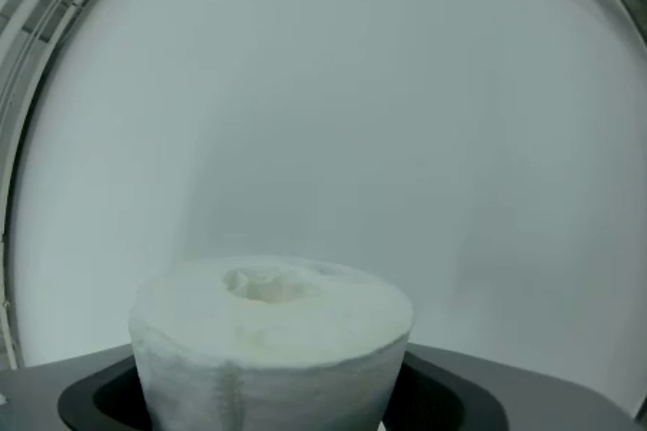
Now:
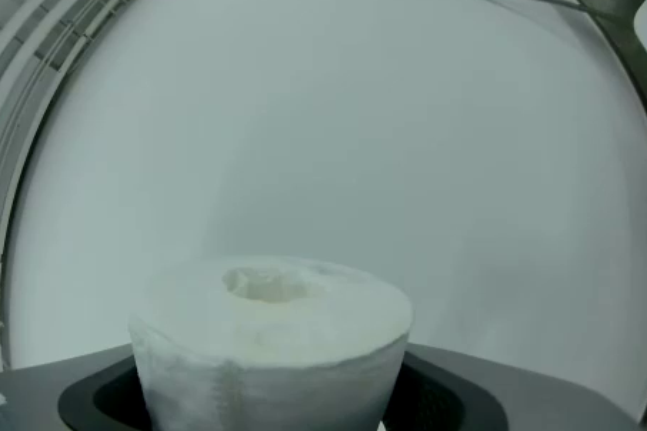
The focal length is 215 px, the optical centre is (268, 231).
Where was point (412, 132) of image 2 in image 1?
[427, 75]
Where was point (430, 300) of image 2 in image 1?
[446, 258]
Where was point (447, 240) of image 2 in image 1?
[466, 193]
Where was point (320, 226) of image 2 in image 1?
[327, 173]
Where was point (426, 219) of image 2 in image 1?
[443, 168]
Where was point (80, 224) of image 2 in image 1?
[74, 189]
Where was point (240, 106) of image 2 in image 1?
[238, 50]
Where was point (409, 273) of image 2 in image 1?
[424, 227]
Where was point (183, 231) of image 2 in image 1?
[178, 185]
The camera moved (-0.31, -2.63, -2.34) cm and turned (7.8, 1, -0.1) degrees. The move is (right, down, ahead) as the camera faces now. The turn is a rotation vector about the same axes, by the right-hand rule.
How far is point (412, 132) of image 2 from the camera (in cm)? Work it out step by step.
Same point in image 1: (427, 75)
Lens distortion: too large to triangulate
Depth ≈ 23.5 cm
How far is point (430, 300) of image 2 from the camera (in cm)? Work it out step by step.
Same point in image 1: (446, 258)
Lens distortion: too large to triangulate
Depth ≈ 21.5 cm
